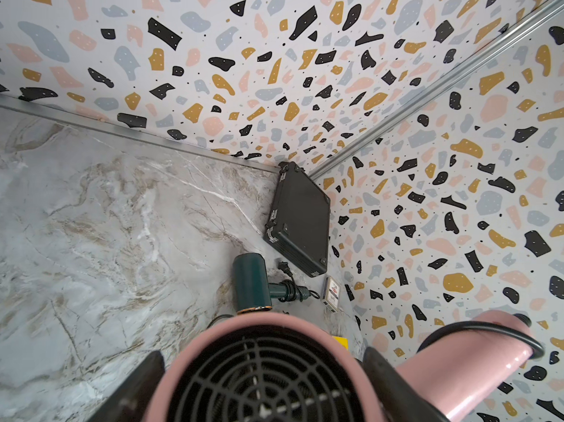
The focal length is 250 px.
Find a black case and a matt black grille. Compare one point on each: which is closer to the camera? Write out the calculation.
Black case: pixel (300, 209), depth ≈ 71.2 cm
Matt black grille: pixel (264, 382), depth ≈ 7.0 cm
Comparison: 7.0 < 71.2
Closer to the camera: matt black grille
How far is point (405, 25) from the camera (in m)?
0.49
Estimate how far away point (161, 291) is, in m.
0.44
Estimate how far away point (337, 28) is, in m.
0.46
